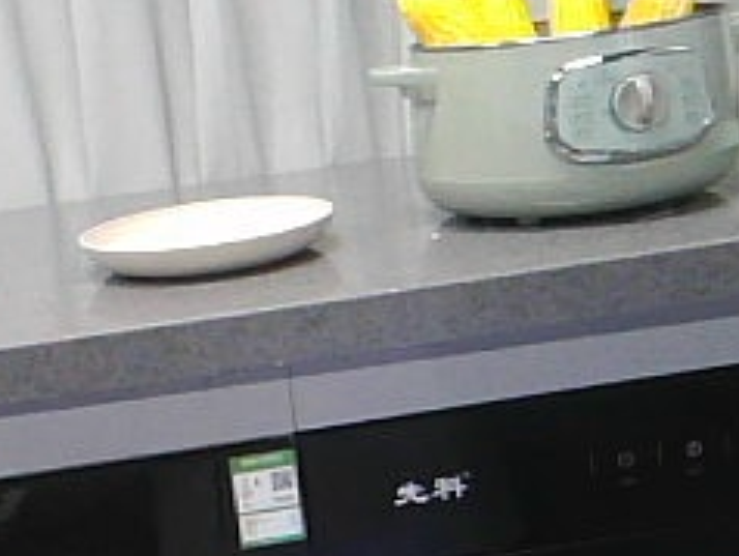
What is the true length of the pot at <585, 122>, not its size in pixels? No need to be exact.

I make the pot at <585, 122> about 23 cm.

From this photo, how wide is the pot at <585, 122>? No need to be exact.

Somewhere near 13 cm.

